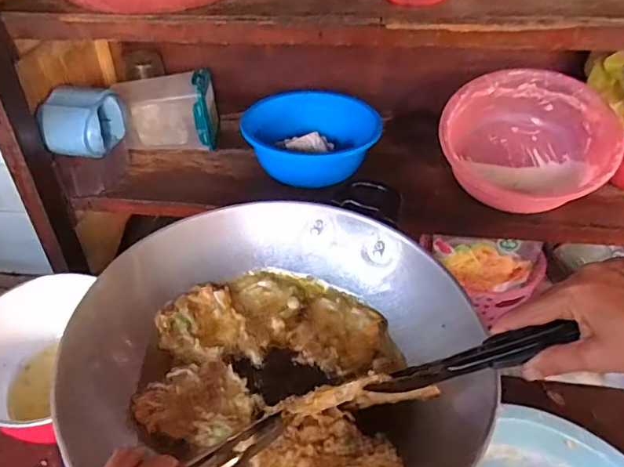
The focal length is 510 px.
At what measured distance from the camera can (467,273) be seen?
1003 mm

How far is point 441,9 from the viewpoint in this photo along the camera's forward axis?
25.38 inches

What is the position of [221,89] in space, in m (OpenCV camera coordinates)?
(-0.183, -0.291, 1.024)

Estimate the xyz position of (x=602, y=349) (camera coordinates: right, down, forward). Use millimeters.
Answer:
(186, 75, 347)

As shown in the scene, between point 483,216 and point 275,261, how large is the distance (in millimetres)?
382

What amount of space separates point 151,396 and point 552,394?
50.3 centimetres

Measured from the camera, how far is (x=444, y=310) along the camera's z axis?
1.727 feet

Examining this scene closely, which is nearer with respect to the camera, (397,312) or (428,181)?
(397,312)

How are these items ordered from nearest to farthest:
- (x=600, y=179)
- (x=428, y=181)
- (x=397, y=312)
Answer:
(x=397, y=312)
(x=600, y=179)
(x=428, y=181)

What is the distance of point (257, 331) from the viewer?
544 millimetres

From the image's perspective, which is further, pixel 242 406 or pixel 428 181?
pixel 428 181

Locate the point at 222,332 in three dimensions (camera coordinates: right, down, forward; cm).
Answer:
(-9.7, 10.7, 54.3)

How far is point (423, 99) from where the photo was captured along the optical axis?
1.03 m

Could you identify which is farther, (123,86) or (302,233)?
(123,86)

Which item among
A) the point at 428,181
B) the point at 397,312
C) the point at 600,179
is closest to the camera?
the point at 397,312

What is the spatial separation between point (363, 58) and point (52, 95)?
1.819ft

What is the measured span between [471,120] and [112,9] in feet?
1.84

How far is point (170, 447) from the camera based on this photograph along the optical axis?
449mm

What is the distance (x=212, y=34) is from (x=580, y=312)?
50.3 centimetres

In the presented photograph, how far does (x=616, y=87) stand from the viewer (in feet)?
2.62

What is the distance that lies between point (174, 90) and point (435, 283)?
60.5 cm

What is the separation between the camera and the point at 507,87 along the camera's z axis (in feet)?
2.77

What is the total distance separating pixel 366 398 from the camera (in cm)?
45.0
